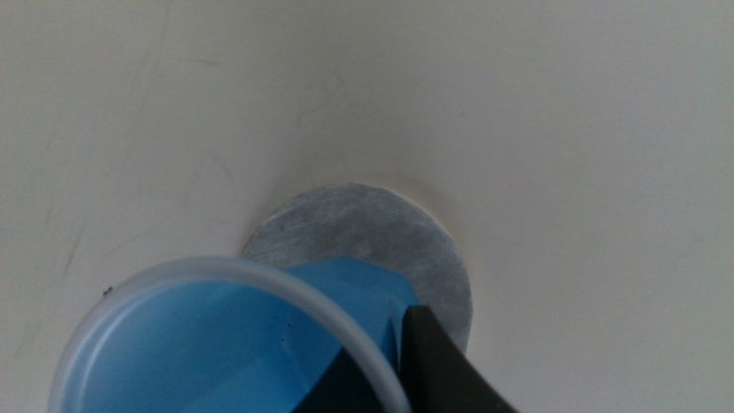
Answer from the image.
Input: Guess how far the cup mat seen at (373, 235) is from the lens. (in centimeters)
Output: 18.7 cm.
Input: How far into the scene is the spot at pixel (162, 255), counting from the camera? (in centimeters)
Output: 19.7 cm.
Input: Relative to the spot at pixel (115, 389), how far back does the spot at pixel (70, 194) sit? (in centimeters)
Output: 6.8 cm.
